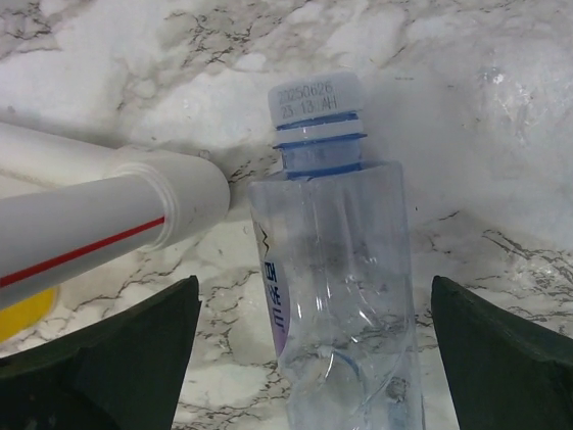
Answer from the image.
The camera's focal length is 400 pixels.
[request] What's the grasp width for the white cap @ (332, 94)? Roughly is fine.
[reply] 12 mm.
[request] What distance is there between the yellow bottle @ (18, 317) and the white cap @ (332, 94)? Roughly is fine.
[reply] 205 mm.
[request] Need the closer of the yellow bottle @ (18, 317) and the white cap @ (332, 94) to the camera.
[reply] The white cap.
